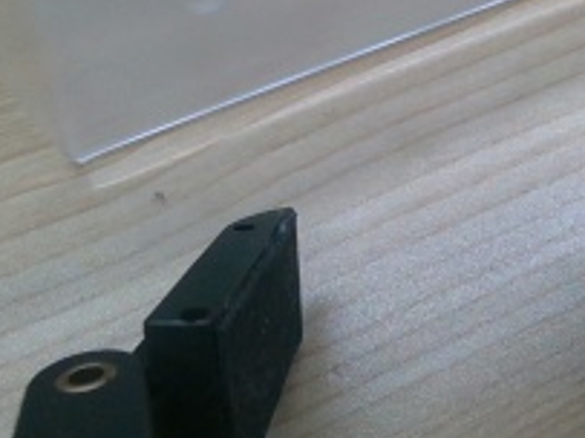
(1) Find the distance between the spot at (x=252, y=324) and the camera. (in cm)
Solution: 8.4 centimetres
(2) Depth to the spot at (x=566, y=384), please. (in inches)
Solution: 5.0 inches
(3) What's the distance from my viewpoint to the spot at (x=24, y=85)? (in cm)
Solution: 15.3 centimetres
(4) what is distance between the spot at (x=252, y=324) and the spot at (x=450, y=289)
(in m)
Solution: 0.073 metres
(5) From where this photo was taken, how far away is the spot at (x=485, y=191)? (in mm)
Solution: 155 millimetres
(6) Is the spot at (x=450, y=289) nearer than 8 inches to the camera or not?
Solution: yes
